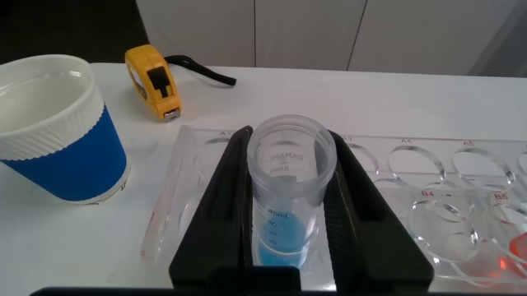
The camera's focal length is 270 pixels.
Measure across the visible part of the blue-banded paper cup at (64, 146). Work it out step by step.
Actual span ≈ 10.4 cm
Opposite edges: (64, 55), (64, 200)
Span in pixels = 200 - 55 = 145 px
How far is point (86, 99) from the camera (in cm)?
15.6
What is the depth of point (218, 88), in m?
0.300
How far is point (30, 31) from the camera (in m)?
1.946
